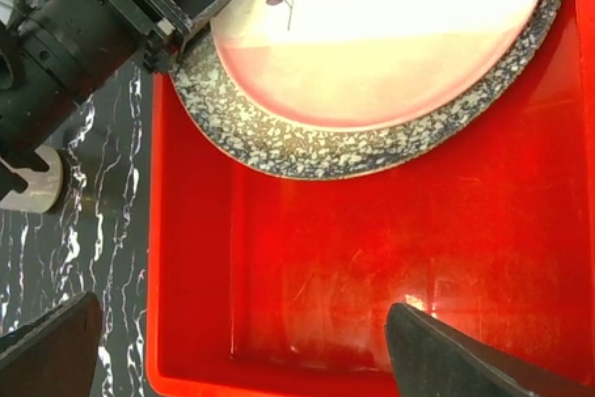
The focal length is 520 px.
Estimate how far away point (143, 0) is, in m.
0.309
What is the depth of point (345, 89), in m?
0.336
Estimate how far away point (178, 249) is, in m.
0.391
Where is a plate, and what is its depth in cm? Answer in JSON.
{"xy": [374, 39], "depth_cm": 32.9}
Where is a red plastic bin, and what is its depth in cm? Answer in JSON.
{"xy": [496, 232], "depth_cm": 29.9}
